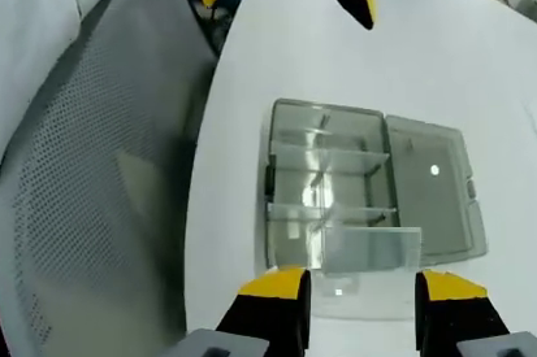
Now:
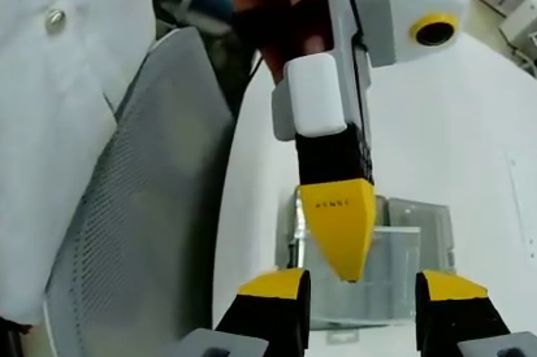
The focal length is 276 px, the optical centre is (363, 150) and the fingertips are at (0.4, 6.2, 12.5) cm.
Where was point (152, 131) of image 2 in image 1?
[123, 59]
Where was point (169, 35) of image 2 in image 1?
out of view
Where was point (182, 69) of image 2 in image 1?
out of view
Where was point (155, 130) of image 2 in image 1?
[127, 58]
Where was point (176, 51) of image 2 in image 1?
out of view
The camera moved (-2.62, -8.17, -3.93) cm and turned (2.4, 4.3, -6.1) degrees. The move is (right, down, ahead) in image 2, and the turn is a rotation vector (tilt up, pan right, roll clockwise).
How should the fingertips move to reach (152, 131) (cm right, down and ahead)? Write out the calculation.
Same point in image 1: (123, 59)
Lens distortion: too large to triangulate
Depth by eye ≈ 18.5 cm
Right of the camera ≈ -18.0 cm
Down from the camera ≈ -1.6 cm
Offset = (right, down, depth) - fingertips = (-18.0, -1.6, 18.5) - (0.4, 6.2, 12.5) = (-18.4, -7.8, 6.0) cm
Between the fingers? no
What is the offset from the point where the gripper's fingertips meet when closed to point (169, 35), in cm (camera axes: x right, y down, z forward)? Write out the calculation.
Same point in image 1: out of view, so can't triangulate
Depth by eye ≈ 18.5 cm
Right of the camera ≈ -17.2 cm
Down from the camera ≈ -10.2 cm
Offset = (right, down, depth) - fingertips = (-17.2, -10.2, 18.5) - (0.4, 6.2, 12.5) = (-17.6, -16.4, 6.0) cm
Between the fingers? no
